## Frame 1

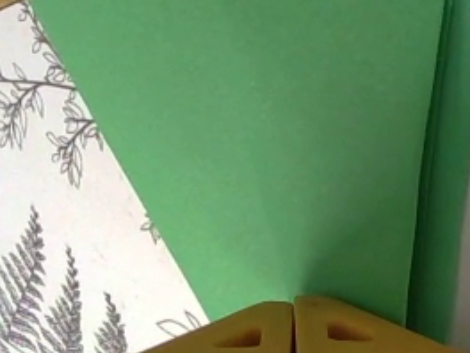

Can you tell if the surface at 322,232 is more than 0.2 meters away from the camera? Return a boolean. false
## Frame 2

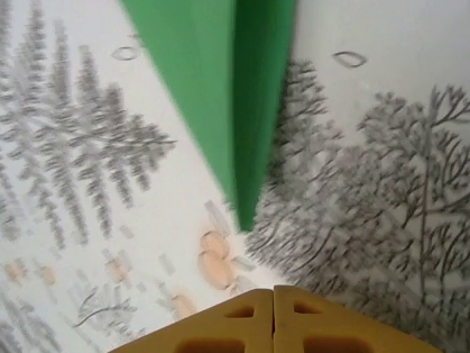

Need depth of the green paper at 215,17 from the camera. about 0.073 meters
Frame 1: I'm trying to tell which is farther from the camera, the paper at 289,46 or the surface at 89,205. the surface at 89,205
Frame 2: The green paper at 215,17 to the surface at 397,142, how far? about 0.038 meters
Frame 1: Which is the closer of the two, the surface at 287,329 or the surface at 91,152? the surface at 287,329
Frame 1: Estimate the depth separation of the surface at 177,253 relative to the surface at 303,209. about 0.023 meters
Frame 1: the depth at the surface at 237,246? about 0.107 meters
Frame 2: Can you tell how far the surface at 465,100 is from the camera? about 0.064 meters
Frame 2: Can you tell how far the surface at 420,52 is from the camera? about 0.066 meters
